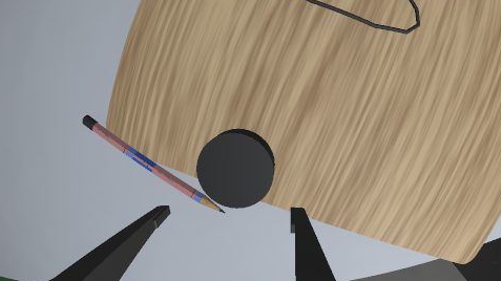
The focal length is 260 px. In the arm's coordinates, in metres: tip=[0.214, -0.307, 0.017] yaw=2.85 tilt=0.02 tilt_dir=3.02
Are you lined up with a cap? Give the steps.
Cap: at (236, 168)
Where the gripper would land: (243, 175)
Gap right in the picture ≈ -0.003 m
Gap up in the picture ≈ 0.004 m
Picture right, in the arm's axes = (cos(yaw), sin(yaw)) = (cos(2.85), sin(2.85)) = (-0.958, 0.287)
Picture up, in the arm's axes = (-sin(yaw), cos(yaw)) = (-0.287, -0.958)
Move = gap right × picture right + gap up × picture up = -0.003 × (-0.958, 0.287) + 0.004 × (-0.287, -0.958) = (0.002, -0.005) m
New position = tip + move = (0.214, -0.307) + (0.002, -0.005) = (0.216, -0.312) m
Distance to move = √(0.002² + (-0.005)²) = 0.005 m
Lined up (within 0.02 m)? 0.005 < 0.02, so yes
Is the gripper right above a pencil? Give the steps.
Pencil: at (148, 164)
Where the gripper would land: (243, 175)
Gap right in the picture ≈ -0.072 m
Gap up in the picture ≈ 0.006 m
Picture right, in the arm's axes = (cos(yaw), sin(yaw)) = (cos(2.85), sin(2.85)) = (-0.958, 0.287)
Picture up, in the arm's axes = (-sin(yaw), cos(yaw)) = (-0.287, -0.958)
Move = gap right × picture right + gap up × picture up = -0.072 × (-0.958, 0.287) + 0.006 × (-0.287, -0.958) = (0.067, -0.026) m
New position = tip + move = (0.214, -0.307) + (0.067, -0.026) = (0.281, -0.333) m
Distance to move = √(0.067² + (-0.026)²) = 0.072 m
Lined up (within 0.02 m)? 0.072 ≥ 0.02, so no
